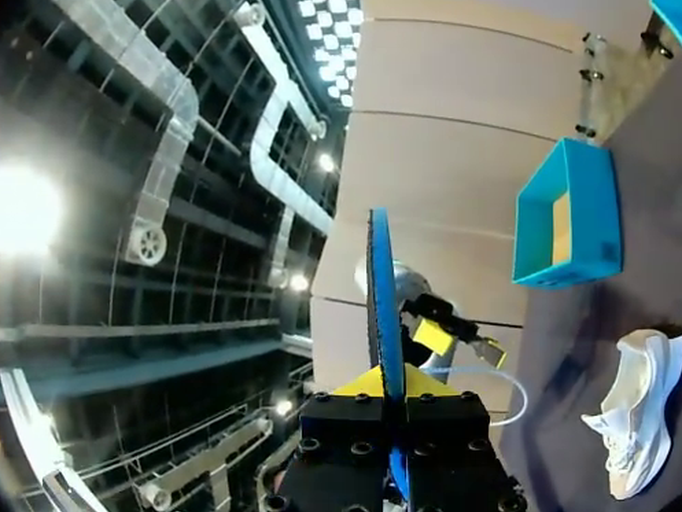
Q1. How far away does point <526, 309> sit from the point where this was shot? Answer in m. Roughly is fine. Number only.
A1. 0.9

Q2. So how far is point <181, 251> from point <413, 455>? Answer in m. Roughly is fine. Number only.
A2. 5.3

Q3. Would point <271, 438> be more than 3 m from the camera in this shot?
A3. Yes.

Q4. Does the gap between the lens and point <277, 398> exceed 2.7 m?
A4. Yes.

Q5. what is distance of point <423, 170> to the camera
Answer in m. Roughly is fine. Number only.
A5. 1.9

Q6. Estimate the distance that separates point <271, 438> and point <423, 170>. Answer in m. Roughly is fine. Number only.
A6. 6.7

Q7. Depth of point <181, 251> from the viewer? Answer in m. Roughly is fine. Number only.
A7. 4.5

Q8. I need the actual distance from point <277, 398> to point <526, 309>, not the on-screen one. Answer in m. Roughly is fine. Number only.
A8. 6.9

